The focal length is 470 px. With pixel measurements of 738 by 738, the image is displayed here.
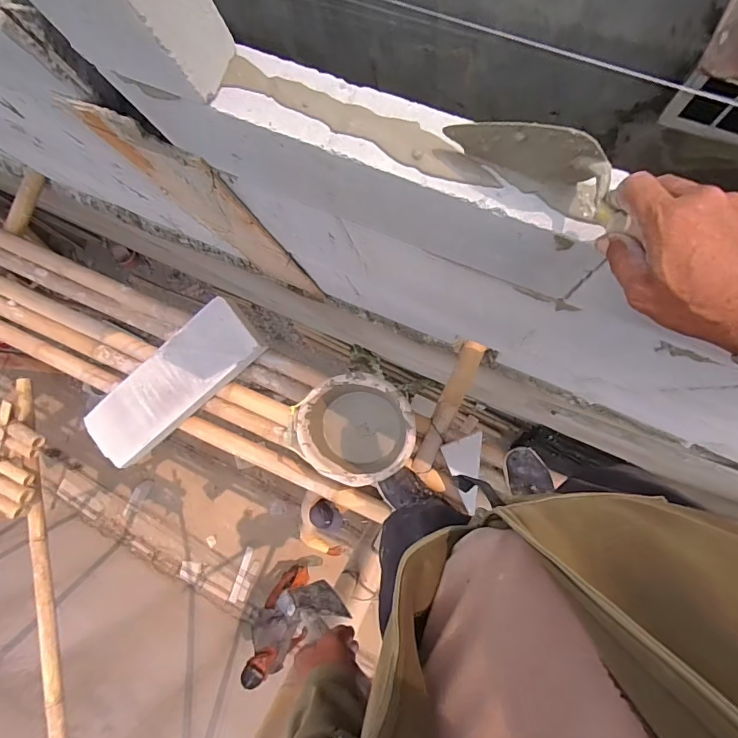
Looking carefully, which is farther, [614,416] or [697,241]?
[614,416]

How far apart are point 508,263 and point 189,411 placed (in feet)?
3.692

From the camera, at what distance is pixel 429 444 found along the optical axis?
4.390 ft

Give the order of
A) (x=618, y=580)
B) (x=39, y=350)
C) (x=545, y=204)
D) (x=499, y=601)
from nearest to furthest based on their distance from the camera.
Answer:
(x=618, y=580), (x=499, y=601), (x=545, y=204), (x=39, y=350)

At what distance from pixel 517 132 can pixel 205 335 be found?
46.17 inches

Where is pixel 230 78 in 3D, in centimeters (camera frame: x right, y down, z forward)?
(-14.9, -31.2, 50.0)

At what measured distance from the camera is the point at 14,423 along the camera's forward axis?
5.035ft

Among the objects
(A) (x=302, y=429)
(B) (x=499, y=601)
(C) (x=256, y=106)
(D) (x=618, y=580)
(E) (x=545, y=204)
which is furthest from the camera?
(A) (x=302, y=429)

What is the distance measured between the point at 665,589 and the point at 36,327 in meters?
1.891

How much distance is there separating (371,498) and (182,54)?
45.29 inches

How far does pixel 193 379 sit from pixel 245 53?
1034 millimetres

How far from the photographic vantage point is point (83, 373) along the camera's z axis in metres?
1.537

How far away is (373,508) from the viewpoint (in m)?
1.351

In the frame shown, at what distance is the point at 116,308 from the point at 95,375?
233mm

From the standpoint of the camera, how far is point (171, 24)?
414 millimetres

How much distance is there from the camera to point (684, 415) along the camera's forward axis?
50.01 inches

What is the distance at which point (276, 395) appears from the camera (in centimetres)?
143.9

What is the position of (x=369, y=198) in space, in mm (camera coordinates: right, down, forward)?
(1, -202, 552)

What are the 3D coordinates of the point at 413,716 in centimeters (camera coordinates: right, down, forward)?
(1.9, 15.2, 20.3)

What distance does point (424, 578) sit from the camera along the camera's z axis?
1.108 ft

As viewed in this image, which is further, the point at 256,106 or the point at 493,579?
the point at 256,106

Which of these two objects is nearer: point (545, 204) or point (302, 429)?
point (545, 204)

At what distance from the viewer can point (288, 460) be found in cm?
141.7
